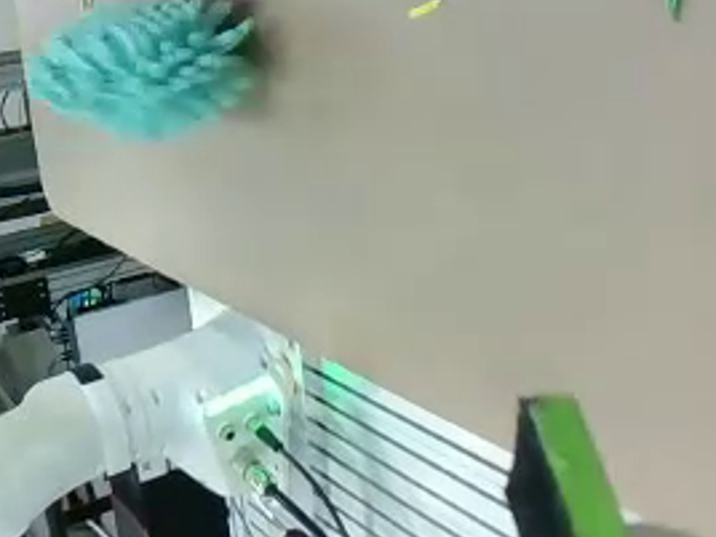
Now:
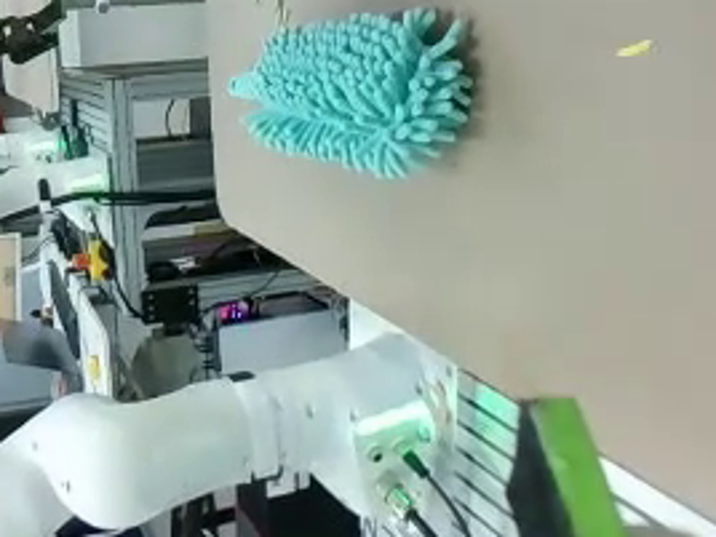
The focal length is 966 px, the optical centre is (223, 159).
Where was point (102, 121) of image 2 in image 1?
out of view
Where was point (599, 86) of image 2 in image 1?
[395, 49]
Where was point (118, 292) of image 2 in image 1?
out of view
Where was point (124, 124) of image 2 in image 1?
out of view
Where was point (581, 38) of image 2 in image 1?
[373, 2]
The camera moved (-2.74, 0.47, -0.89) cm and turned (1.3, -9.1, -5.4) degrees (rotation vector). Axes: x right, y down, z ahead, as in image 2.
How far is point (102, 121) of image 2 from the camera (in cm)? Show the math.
In image 1: out of view, so can't triangulate
Estimated depth ≈ 274.1 cm
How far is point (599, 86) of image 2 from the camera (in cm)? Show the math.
In image 1: (395, 49)
Lens distortion: too large to triangulate
Estimated depth ≈ 47.9 cm
